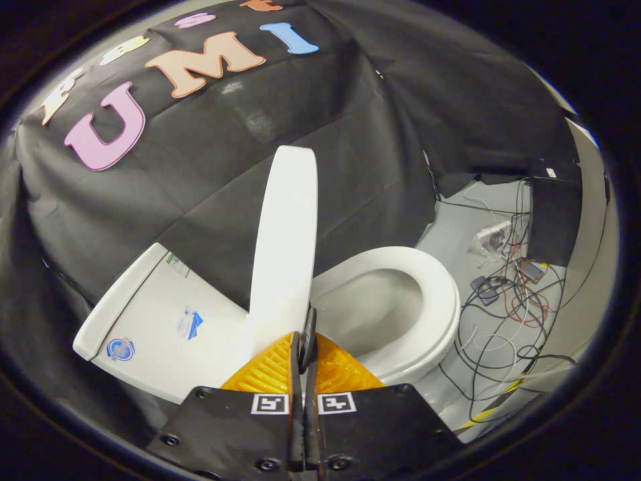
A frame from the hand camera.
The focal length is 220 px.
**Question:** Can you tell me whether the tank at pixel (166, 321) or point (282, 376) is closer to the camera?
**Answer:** point (282, 376)

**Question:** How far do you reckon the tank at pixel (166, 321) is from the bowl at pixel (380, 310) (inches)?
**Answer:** 17.3

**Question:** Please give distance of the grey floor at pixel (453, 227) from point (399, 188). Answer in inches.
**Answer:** 14.0

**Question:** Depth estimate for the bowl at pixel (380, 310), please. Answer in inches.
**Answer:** 18.1

